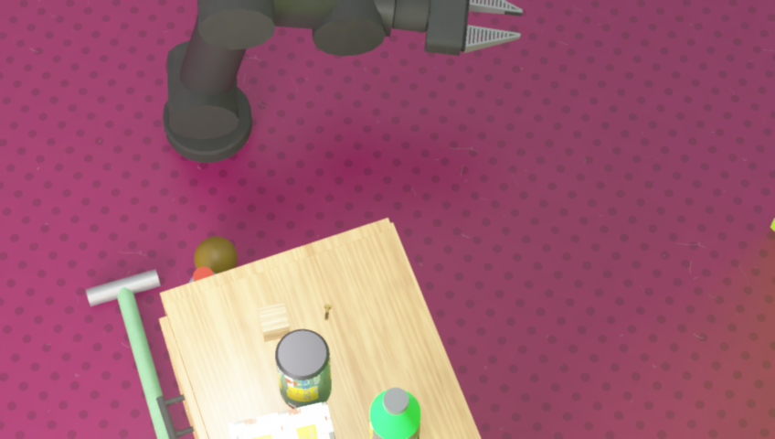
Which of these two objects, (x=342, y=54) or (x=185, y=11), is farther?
(x=185, y=11)

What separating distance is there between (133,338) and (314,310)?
1.590 ft

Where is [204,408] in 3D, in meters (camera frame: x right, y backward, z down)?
(-0.230, -2.215, 0.237)

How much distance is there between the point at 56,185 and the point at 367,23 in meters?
0.591

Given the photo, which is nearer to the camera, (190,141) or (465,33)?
(465,33)

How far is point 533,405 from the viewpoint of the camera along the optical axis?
2641mm

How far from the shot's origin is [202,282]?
228.8cm

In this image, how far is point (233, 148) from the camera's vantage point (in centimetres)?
279.8

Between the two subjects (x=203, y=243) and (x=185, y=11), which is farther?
(x=185, y=11)

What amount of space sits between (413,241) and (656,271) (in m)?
0.380

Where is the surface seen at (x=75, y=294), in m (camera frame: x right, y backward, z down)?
(-0.480, -2.714, 0.116)

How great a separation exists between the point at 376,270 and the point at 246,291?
0.171 m

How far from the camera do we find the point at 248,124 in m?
2.806

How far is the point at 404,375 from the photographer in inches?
88.01

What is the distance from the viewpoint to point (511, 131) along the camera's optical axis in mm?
2842

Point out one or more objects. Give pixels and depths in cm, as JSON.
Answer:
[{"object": "can", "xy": [303, 369], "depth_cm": 210.8}, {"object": "block", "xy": [273, 321], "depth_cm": 222.9}]

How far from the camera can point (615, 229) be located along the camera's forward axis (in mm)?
2768

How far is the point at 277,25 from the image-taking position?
8.334 feet
